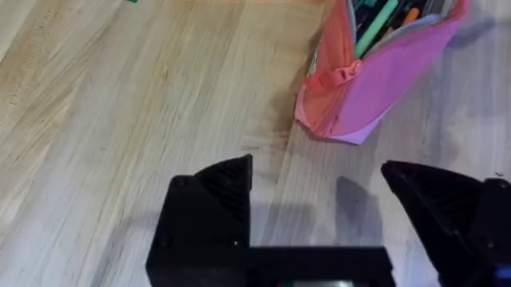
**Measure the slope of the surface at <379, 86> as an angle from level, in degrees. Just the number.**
60

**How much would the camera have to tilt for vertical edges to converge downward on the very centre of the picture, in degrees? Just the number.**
16

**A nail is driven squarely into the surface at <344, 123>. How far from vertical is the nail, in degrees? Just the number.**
66

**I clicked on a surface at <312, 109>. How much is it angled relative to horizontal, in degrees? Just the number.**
77

